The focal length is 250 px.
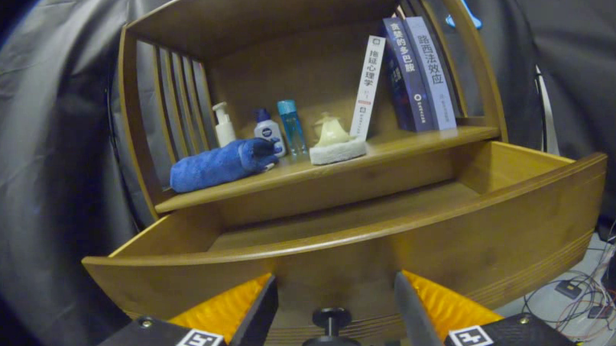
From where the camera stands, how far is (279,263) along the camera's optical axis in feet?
0.47

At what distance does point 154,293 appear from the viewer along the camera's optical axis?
0.556 ft

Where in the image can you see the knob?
[331, 334]

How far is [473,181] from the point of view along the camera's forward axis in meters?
0.35

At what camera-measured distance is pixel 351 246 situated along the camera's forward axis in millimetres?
136

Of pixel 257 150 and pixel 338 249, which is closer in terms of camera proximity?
pixel 338 249

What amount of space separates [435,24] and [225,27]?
444 millimetres

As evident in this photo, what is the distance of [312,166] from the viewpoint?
0.32 meters

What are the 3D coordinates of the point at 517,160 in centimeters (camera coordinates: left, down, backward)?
(-24.7, -2.2, -22.0)

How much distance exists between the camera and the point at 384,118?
1.968ft

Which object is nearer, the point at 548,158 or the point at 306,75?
the point at 548,158

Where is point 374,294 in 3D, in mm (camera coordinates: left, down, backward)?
(-42, 92, -143)

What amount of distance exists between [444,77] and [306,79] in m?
0.36

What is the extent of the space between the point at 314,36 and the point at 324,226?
1.860 ft

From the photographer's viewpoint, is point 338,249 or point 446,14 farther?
point 446,14

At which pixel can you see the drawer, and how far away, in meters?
[379, 234], 0.133 meters

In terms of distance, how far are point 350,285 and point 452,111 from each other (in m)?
0.37

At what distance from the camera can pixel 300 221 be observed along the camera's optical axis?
439 millimetres

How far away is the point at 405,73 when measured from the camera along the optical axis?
396mm
